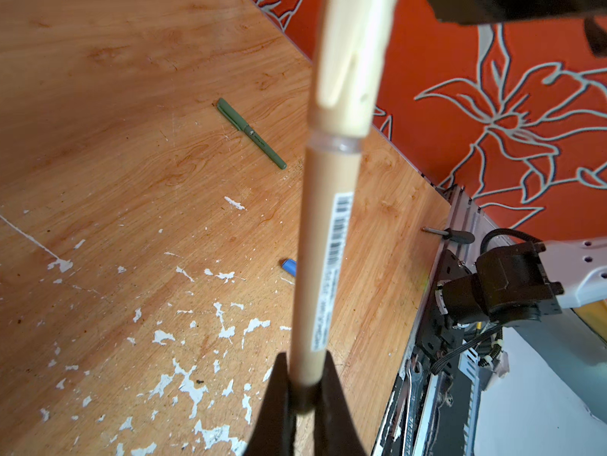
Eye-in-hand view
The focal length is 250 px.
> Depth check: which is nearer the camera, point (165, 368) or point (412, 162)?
Point (165, 368) is the nearer one.
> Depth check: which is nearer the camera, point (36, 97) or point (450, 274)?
Point (36, 97) is the nearer one.
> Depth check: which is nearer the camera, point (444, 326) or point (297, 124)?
Point (444, 326) is the nearer one.
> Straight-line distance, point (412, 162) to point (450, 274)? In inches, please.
My estimate is 11.9 inches.
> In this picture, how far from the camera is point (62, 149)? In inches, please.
Its depth is about 10.4 inches.
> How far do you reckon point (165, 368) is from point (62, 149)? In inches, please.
My estimate is 9.4 inches.
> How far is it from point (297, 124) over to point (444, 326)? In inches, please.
Estimated: 15.2 inches.
